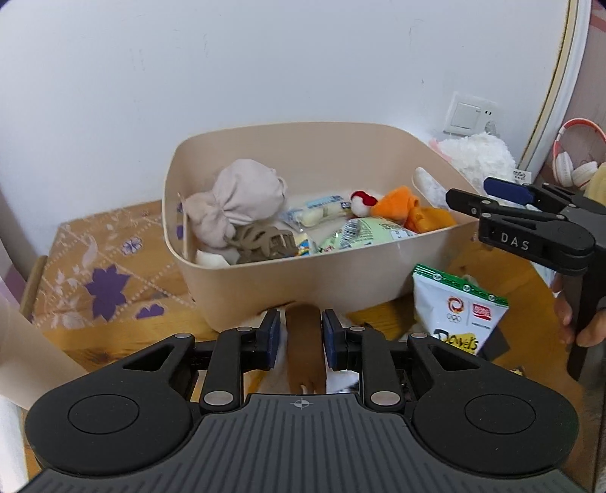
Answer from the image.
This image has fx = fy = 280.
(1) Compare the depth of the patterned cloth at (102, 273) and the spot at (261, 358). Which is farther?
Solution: The patterned cloth at (102, 273)
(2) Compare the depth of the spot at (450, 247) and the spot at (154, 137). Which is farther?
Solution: The spot at (154, 137)
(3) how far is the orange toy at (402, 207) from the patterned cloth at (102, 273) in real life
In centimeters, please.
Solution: 35.1 cm
